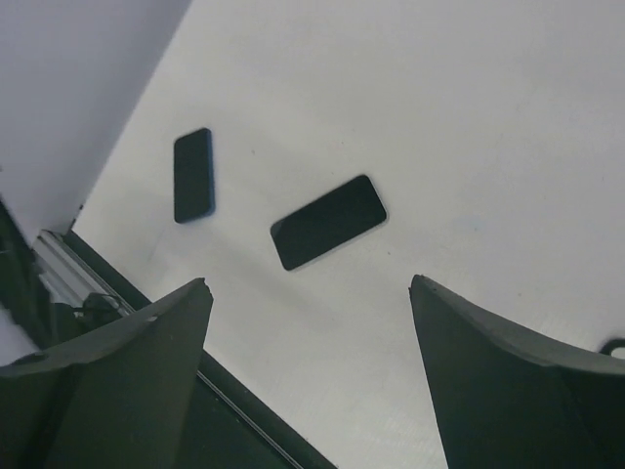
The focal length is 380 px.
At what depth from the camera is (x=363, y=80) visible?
491 mm

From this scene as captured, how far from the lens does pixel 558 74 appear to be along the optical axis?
1.295ft

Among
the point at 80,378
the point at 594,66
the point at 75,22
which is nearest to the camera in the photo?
the point at 80,378

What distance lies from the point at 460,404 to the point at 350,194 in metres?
0.375

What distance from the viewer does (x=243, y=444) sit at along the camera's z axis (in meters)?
0.460

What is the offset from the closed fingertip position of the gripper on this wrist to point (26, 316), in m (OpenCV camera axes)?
(-0.152, 0.023, 0.053)

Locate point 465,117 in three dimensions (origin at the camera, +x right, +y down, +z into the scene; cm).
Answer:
(17.1, -13.7, 42.7)

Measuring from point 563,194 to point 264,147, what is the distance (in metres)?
0.366

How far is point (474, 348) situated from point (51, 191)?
0.795 metres

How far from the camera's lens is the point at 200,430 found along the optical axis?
1.600 ft

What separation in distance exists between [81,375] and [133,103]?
0.749m

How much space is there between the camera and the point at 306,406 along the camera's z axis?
1.443 ft

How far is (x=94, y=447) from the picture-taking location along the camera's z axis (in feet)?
0.237

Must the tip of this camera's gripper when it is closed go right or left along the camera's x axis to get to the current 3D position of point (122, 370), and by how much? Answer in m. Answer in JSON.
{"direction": "left", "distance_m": 0.039}

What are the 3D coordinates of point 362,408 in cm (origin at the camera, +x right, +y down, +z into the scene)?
(5.4, 18.4, 41.3)

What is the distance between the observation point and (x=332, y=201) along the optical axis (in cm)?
47.0

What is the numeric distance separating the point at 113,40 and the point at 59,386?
28.41 inches

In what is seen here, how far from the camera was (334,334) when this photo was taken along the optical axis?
44.2 centimetres

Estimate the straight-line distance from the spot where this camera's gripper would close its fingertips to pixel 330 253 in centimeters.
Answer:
31.5

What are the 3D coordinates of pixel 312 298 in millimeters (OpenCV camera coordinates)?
(-2, 71, 462)

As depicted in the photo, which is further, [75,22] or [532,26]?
[75,22]

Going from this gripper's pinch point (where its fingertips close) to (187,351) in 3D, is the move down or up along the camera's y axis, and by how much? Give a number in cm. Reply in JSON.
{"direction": "down", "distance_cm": 1.8}

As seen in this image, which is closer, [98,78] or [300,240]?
[300,240]

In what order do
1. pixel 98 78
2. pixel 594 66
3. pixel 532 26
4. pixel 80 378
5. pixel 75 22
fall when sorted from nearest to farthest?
pixel 80 378 → pixel 594 66 → pixel 532 26 → pixel 75 22 → pixel 98 78

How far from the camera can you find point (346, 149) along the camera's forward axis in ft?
1.582

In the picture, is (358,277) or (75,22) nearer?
(358,277)

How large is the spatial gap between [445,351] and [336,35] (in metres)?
0.518
